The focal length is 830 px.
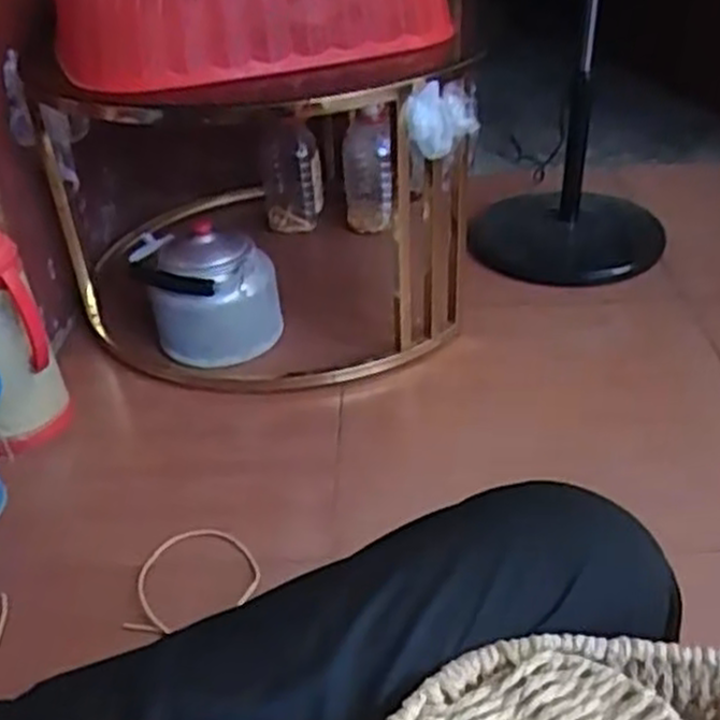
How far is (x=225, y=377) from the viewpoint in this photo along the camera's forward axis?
132.6 cm

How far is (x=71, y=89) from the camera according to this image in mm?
1121

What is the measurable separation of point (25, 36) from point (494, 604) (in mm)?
1180

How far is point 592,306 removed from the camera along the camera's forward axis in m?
1.458

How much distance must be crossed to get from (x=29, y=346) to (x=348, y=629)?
0.938 meters

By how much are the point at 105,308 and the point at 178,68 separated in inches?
21.23

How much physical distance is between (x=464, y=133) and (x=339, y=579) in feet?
3.014

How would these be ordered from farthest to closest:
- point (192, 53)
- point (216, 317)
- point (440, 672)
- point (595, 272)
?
point (595, 272)
point (216, 317)
point (192, 53)
point (440, 672)

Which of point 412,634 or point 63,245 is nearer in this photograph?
point 412,634

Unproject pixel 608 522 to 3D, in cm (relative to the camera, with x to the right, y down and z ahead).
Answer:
(12.0, 7.9, 40.2)

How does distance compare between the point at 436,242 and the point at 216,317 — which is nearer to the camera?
the point at 216,317

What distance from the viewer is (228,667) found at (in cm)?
35.8

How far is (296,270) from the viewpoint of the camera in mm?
1670

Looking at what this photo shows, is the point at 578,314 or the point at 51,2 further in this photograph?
the point at 578,314

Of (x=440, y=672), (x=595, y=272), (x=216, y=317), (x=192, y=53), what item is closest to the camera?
(x=440, y=672)

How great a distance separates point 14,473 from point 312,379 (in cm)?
46.2

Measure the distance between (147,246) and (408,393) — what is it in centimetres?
50.9

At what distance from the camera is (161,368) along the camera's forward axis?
1354mm

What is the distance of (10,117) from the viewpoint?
4.275 feet

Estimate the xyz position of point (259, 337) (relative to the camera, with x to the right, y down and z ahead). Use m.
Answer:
(-0.168, -0.037, 1.394)

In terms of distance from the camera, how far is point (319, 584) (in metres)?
0.392

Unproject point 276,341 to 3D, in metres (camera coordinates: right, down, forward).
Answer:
(-0.143, -0.032, 1.430)

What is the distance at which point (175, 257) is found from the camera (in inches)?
52.98
